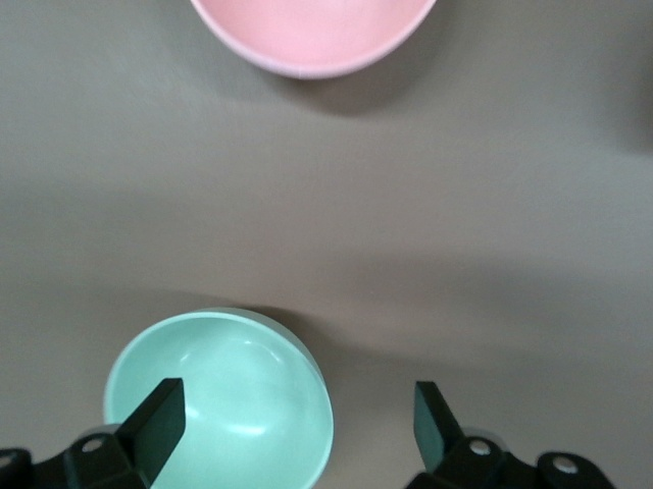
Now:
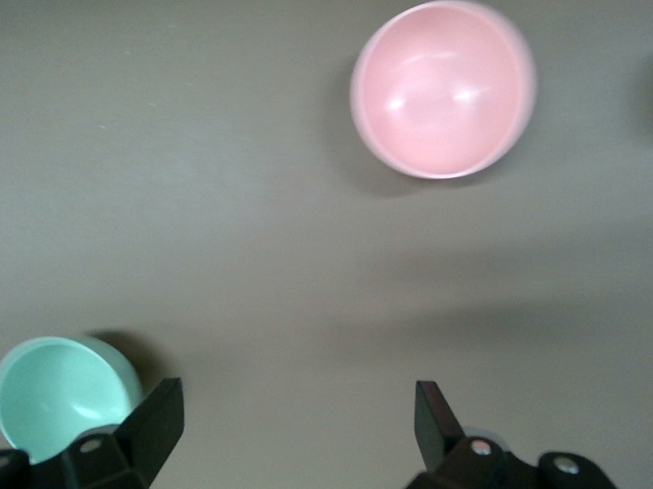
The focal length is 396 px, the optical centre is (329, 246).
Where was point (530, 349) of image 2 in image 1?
[360, 371]
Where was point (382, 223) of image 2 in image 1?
[208, 133]
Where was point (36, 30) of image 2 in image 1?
out of view
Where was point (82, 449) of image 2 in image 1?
on the gripper
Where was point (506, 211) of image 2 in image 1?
[387, 172]
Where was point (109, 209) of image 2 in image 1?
out of view
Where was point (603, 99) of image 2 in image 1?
[573, 52]
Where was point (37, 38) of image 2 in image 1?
out of view
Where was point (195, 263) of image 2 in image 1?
out of view
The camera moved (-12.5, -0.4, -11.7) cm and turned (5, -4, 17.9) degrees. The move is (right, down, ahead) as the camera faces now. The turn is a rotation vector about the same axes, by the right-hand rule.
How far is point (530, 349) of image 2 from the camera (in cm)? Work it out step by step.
Match in image 1: (360, 371)
Lens distortion: small
Corrected for the turn = (360, 371) rotated by (-5, 4, -17.9) degrees = (433, 390)
Disparity in x = 433 - 530 = -97 px
Pixels from centre = 433 - 329 = 104 px
Depth = (focal length * move right - pixels from centre * move ahead) / disparity = (396 * (-12.5) - 104 * (-11.7)) / (-97) = (-4950 - (-1216.8)) / (-97) = -3733.2 / (-97) = 38.5 cm
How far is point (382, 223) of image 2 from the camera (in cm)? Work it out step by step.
Match in image 1: (208, 133)
Lens distortion: small
Corrected for the turn = (208, 133) rotated by (-5, 4, -17.9) degrees = (217, 207)
Disparity in x = 217 - 382 = -165 px
Pixels from centre = 217 - 329 = -112 px
Depth = (focal length * move right - pixels from centre * move ahead) / disparity = (396 * (-12.5) - (-112) * (-11.7)) / (-165) = (-4950 - 1310.4) / (-165) = -6260.4 / (-165) = 37.9 cm
